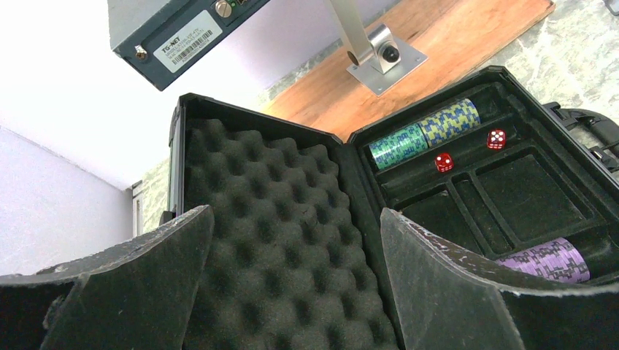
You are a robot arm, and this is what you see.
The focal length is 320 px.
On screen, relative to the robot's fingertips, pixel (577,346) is lower.
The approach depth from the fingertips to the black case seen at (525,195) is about 12 cm.
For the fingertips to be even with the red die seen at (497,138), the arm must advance 19 cm.
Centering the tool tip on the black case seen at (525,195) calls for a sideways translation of 24 cm to the right.
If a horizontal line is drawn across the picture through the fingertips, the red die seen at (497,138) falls above it.
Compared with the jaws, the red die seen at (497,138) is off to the right.
